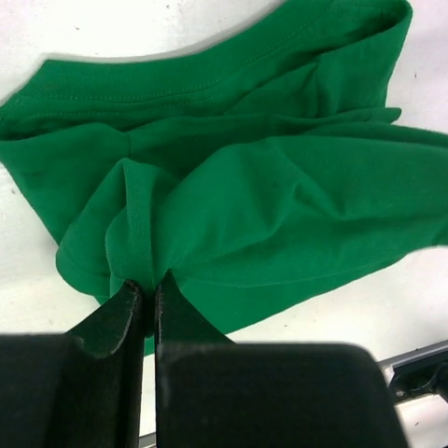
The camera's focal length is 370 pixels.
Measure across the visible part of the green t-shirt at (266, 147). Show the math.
Real size ≈ 21.4 cm
Opposite edges: (49, 230), (384, 103)
Size in pixels = sqrt((384 - 49)^2 + (230 - 103)^2) = 358 px
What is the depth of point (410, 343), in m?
0.441
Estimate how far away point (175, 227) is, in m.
0.135
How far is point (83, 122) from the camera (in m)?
0.180
